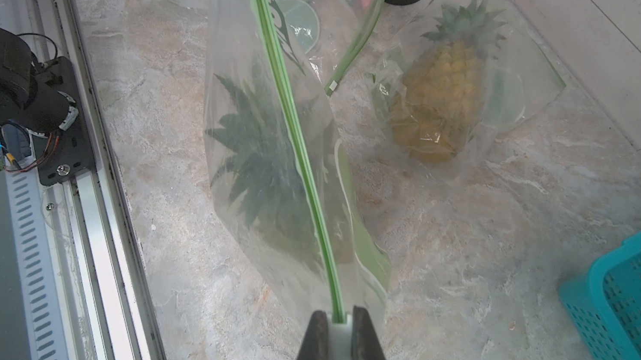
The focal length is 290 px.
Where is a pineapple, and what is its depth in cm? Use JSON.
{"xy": [437, 106], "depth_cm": 34.4}
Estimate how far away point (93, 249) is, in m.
0.398
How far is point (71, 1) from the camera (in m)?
0.547
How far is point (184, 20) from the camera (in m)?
0.520
